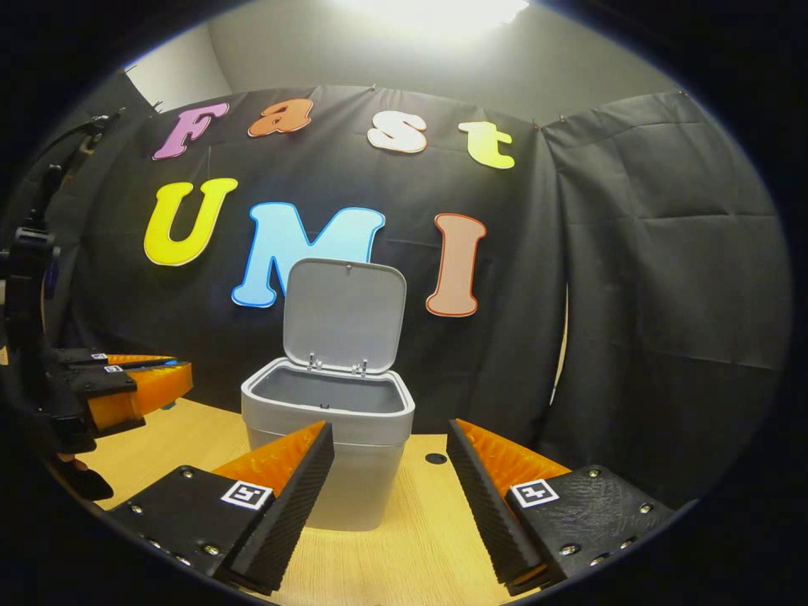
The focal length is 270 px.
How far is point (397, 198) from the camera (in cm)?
64.9
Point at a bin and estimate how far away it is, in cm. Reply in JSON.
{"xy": [367, 429], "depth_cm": 24.8}
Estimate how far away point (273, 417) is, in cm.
24.0
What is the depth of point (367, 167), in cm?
64.2
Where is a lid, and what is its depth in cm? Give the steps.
Position in the image: (343, 313)
Edges: (284, 309), (401, 323)
Span in pixels = √((401 − 284)² + (323 − 309)²) = 118 px
Physical span ≈ 20.0 cm
Distance = focal length × physical span / span in pixels = 270 × 20.0 / 118 = 45.8 cm
